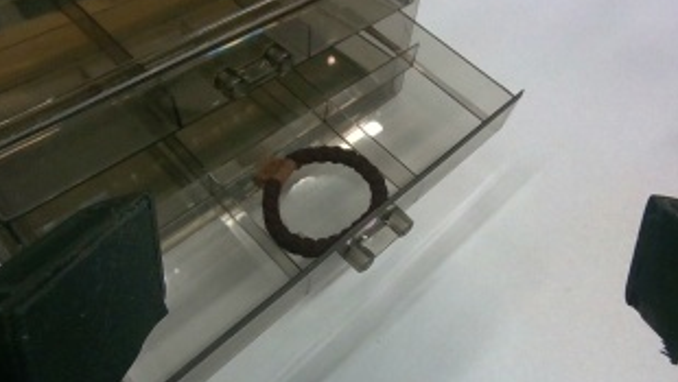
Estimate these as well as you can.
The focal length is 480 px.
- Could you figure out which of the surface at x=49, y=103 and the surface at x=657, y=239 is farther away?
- The surface at x=49, y=103
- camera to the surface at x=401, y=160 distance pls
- 0.292 metres
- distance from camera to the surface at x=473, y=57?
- 0.355 metres
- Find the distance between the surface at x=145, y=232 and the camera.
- 0.082 metres
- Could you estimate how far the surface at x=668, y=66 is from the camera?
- 0.364 metres
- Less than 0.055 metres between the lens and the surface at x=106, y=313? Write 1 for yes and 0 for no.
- 0
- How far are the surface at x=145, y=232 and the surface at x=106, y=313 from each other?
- 0.015 metres
